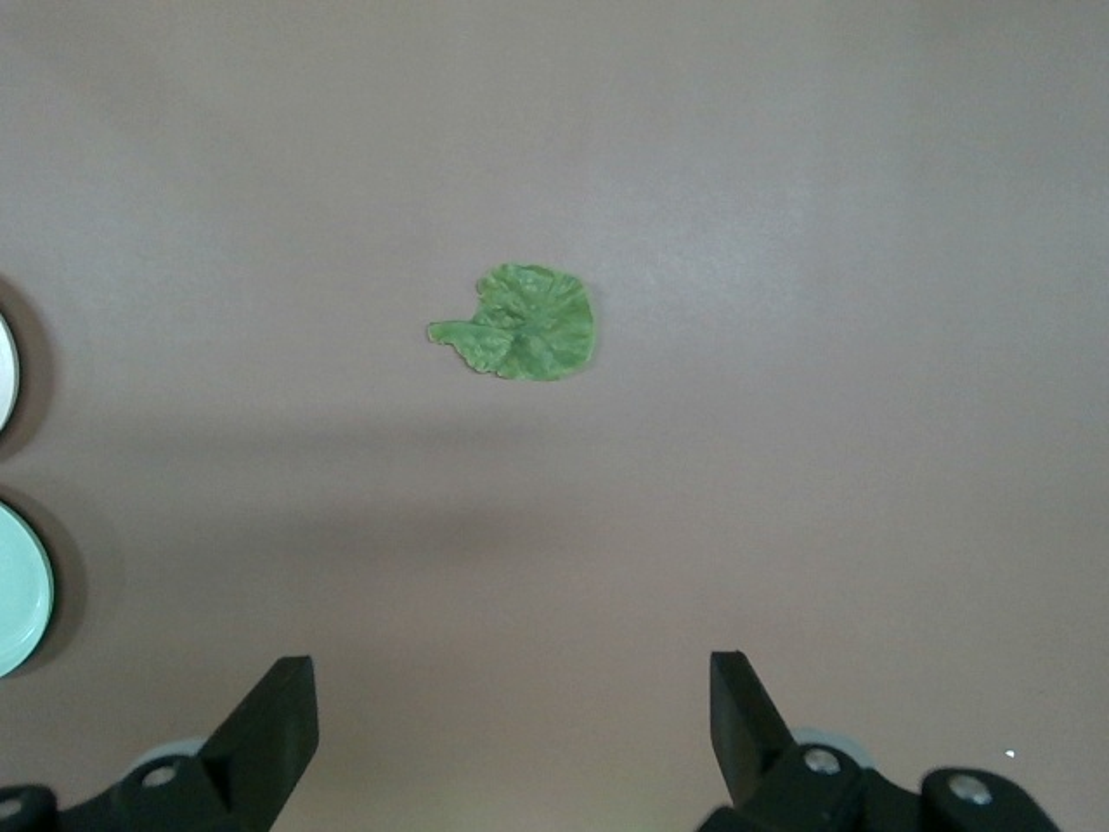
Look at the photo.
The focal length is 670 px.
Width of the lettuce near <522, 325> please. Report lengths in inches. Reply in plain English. About 4.0 inches.
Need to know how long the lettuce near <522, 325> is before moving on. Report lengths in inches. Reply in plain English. That's around 5.8 inches.
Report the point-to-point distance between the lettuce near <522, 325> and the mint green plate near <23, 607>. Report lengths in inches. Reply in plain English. That's roughly 21.1 inches.
